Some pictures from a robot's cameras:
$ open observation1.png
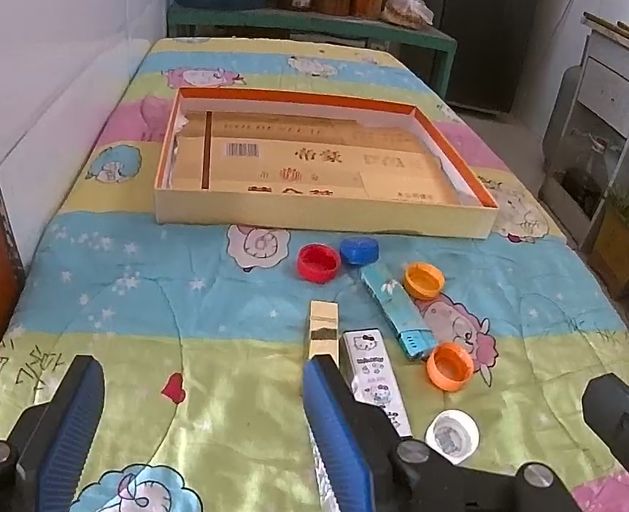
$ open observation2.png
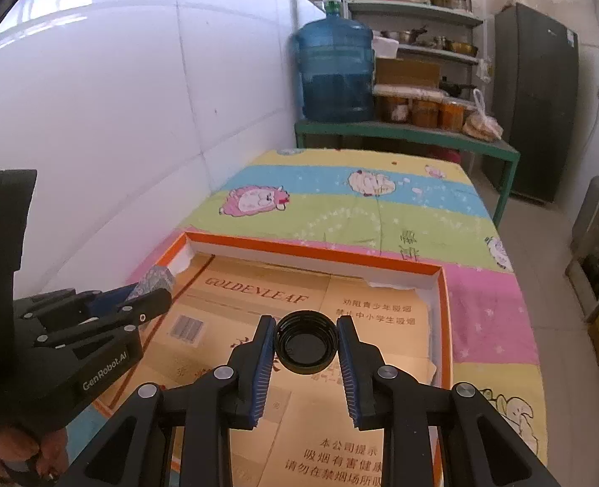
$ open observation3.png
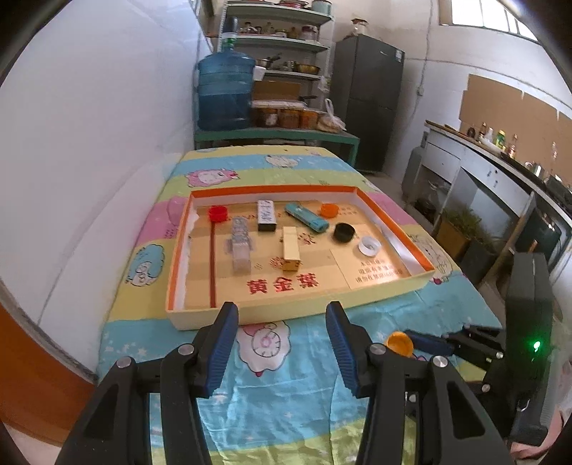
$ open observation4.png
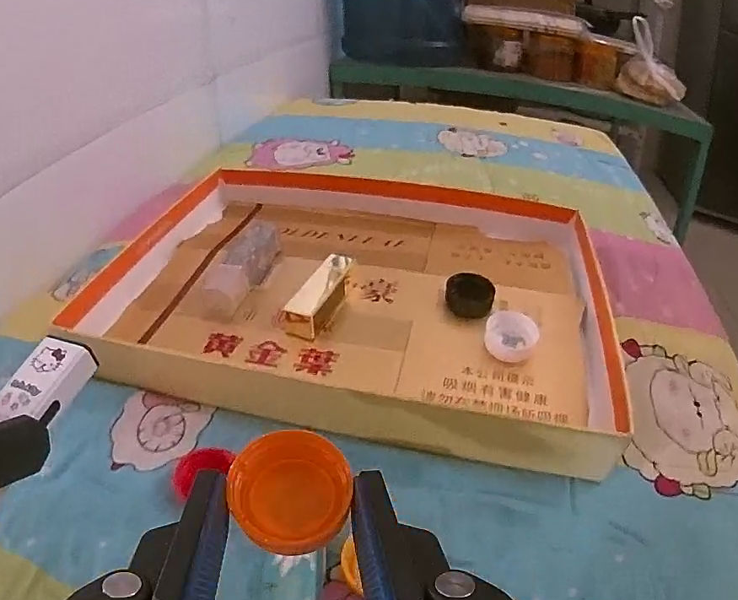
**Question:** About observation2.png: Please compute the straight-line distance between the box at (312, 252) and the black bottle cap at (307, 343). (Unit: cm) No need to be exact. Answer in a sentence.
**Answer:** Going straight from the box at (312, 252) to the black bottle cap at (307, 343) covers 16 centimetres.

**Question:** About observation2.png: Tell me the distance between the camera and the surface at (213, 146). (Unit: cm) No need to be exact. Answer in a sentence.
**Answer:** Judging by eye, the surface at (213, 146) is 47 centimetres from the camera.

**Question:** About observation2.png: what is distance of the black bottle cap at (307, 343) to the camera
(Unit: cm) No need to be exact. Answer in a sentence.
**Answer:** The camera sees the black bottle cap at (307, 343) at a depth of 11 centimetres.

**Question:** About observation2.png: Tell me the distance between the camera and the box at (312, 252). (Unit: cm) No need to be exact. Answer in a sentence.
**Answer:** Measured from the camera, the box at (312, 252) is 26 centimetres away.

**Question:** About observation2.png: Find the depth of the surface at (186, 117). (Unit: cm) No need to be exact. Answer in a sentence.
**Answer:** The camera is separated from the surface at (186, 117) by 38 centimetres.

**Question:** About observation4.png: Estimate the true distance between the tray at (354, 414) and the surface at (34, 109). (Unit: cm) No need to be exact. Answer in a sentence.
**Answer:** In the real scene, the tray at (354, 414) and the surface at (34, 109) are separated by 32 centimetres, point to point.

